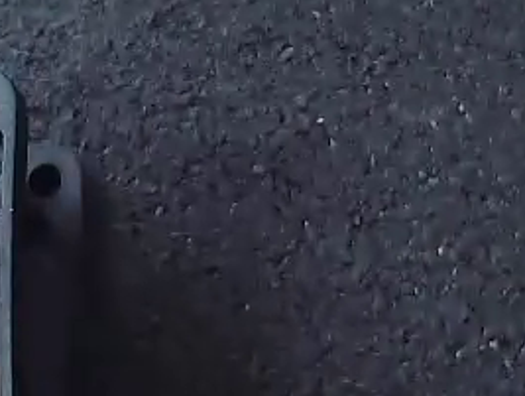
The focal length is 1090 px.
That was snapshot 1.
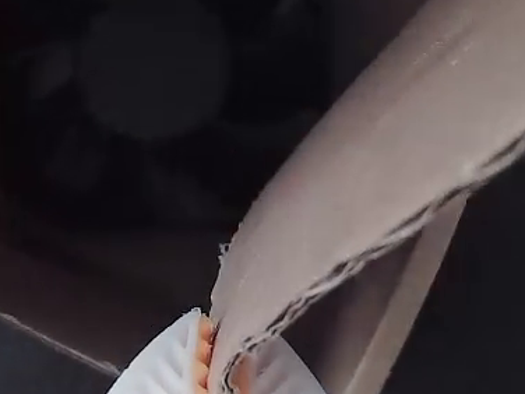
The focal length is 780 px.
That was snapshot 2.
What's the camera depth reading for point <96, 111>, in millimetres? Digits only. 254
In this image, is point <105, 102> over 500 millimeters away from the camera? no
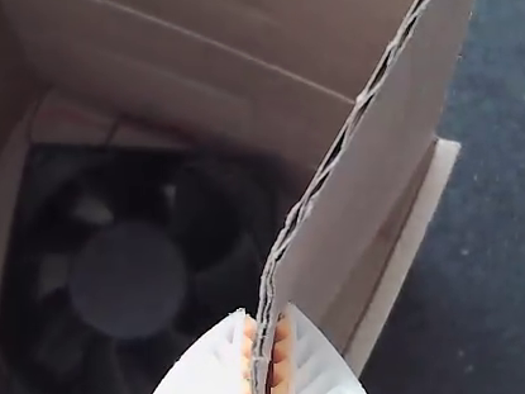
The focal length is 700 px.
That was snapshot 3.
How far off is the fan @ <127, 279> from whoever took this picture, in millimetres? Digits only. 262
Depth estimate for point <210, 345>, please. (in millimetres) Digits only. 138
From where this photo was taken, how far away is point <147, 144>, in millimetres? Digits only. 290
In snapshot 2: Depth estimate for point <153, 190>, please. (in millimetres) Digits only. 250
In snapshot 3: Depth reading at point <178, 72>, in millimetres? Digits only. 241
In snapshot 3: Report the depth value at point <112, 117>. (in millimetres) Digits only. 291
